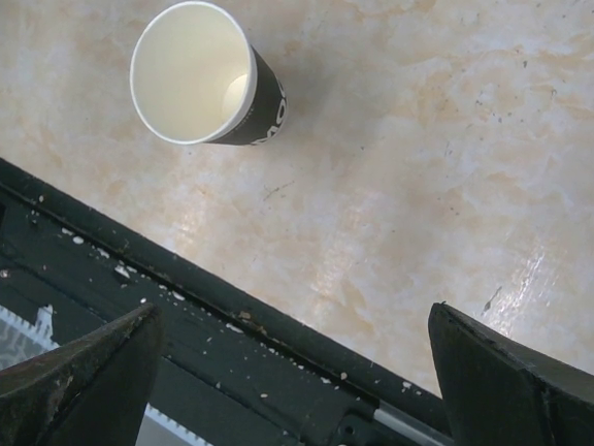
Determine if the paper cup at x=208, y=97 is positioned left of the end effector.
Yes
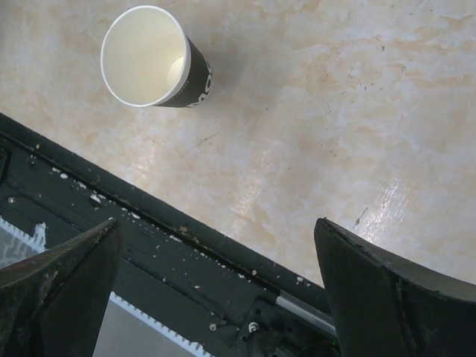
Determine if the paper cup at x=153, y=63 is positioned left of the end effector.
Yes
